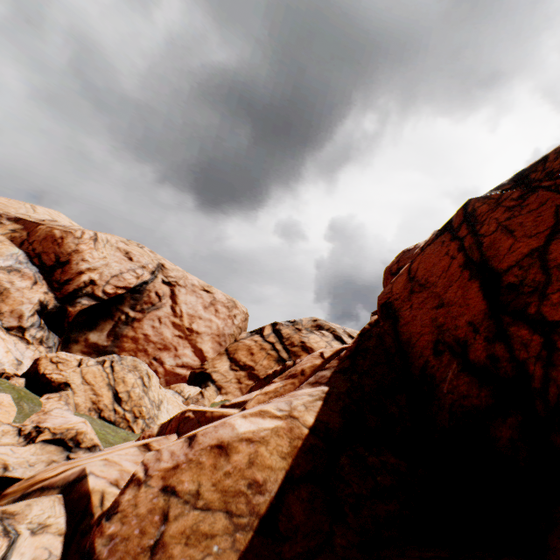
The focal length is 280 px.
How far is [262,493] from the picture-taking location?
20.6 ft

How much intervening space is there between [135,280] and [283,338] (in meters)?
20.0

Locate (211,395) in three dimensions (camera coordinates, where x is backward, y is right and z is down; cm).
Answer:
(-2958, -726, 1215)

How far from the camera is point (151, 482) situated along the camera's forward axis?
6.31 m

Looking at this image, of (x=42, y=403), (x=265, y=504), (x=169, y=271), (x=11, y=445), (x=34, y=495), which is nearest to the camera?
(x=265, y=504)

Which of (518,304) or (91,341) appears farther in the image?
(91,341)

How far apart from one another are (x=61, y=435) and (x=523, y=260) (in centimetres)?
1916

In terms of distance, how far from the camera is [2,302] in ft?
78.3

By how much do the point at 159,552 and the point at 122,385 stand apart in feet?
58.4

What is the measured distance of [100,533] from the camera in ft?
18.0

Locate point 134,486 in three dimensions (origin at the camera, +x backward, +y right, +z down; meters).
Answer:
(-6.30, -3.28, 4.66)

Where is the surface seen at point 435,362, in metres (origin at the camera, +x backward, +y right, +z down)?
(-9.78, 5.43, 2.89)

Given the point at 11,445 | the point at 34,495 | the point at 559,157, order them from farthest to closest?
the point at 11,445 → the point at 559,157 → the point at 34,495

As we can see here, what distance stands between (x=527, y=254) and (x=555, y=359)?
3.26m

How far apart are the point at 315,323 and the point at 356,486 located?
127 ft

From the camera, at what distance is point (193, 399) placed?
27.1 metres

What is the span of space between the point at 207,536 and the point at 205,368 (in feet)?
99.0

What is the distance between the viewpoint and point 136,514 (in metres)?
5.70

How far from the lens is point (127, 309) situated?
32938mm

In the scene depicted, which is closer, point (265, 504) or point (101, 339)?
point (265, 504)

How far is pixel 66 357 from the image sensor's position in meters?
20.3

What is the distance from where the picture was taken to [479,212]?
11.0 meters

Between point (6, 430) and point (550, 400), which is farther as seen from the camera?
point (6, 430)
